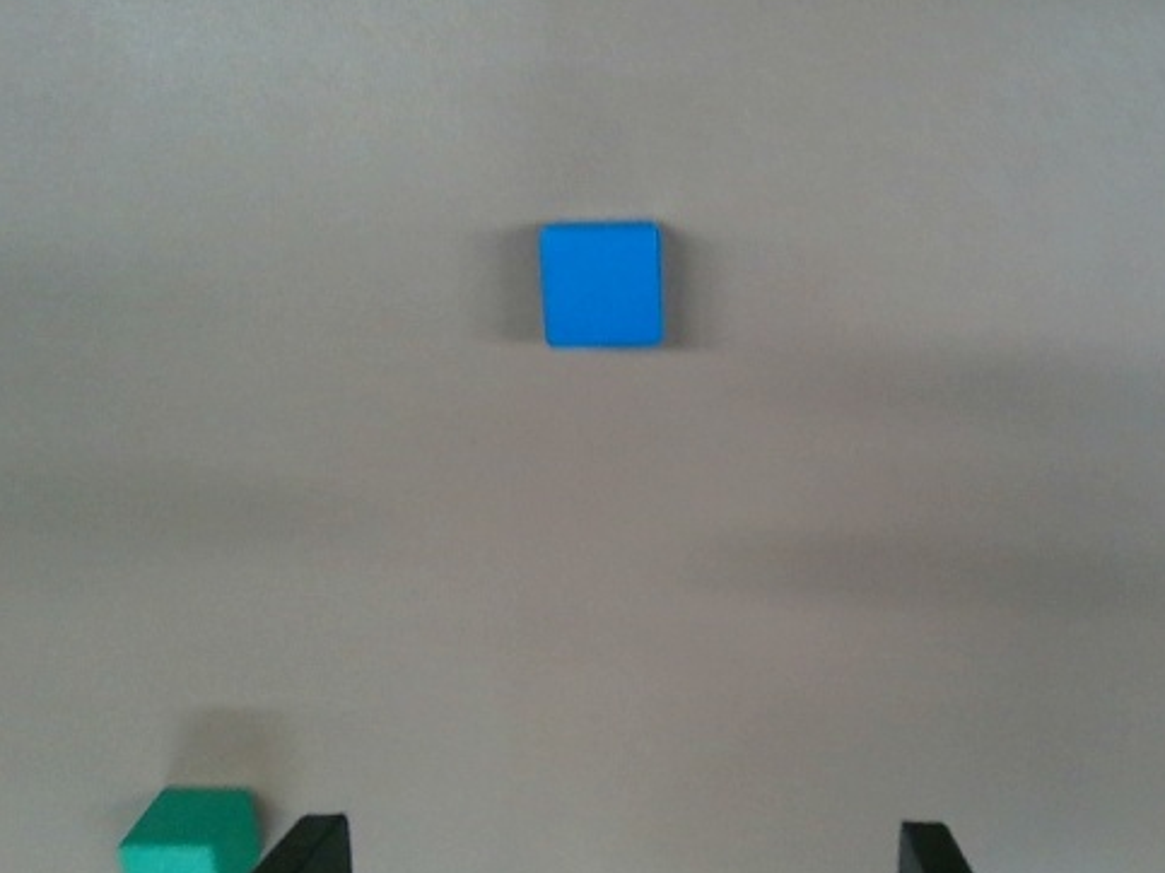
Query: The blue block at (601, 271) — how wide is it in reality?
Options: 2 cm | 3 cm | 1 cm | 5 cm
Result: 5 cm
